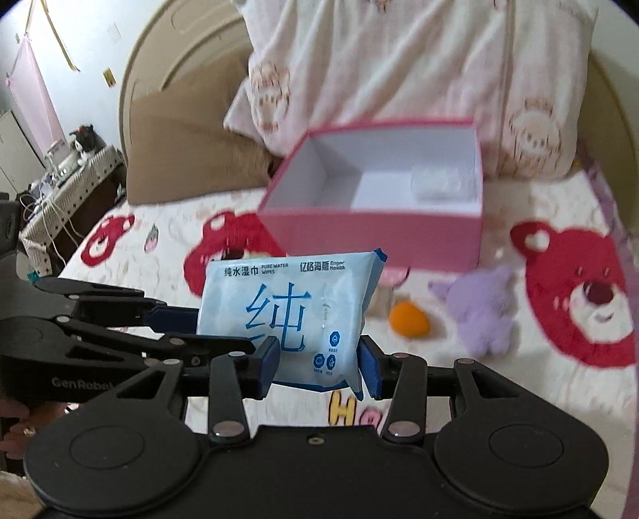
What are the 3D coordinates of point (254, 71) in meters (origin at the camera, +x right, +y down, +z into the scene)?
(-0.116, -0.387, 0.458)

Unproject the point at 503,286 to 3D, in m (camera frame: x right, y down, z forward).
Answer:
(0.209, 0.012, 0.284)

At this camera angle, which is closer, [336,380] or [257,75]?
[336,380]

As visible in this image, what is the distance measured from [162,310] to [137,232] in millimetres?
672

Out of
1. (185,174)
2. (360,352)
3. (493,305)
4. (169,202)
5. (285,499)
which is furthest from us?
(169,202)

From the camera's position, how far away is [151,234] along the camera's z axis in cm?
66.5

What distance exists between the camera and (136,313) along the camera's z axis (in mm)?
166

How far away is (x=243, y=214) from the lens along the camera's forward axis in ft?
1.87

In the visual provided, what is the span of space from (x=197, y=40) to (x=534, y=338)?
92.7cm

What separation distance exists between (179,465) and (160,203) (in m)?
0.85

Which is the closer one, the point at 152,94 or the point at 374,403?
the point at 374,403

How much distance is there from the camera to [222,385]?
73 millimetres

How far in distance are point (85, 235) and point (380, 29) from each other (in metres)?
1.49

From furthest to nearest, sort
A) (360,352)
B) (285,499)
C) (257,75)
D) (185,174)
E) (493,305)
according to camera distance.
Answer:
(185,174), (257,75), (493,305), (360,352), (285,499)

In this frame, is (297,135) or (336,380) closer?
(336,380)

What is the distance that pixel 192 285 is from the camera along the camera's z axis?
496mm

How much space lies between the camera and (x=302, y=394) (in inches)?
12.61

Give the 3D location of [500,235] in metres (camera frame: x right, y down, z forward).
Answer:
(0.254, -0.055, 0.350)

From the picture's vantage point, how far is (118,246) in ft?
2.27

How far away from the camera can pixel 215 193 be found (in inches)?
25.76

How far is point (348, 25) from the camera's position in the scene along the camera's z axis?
0.35 m

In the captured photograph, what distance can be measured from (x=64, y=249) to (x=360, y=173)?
1.39 metres

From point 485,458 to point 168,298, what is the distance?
0.55m
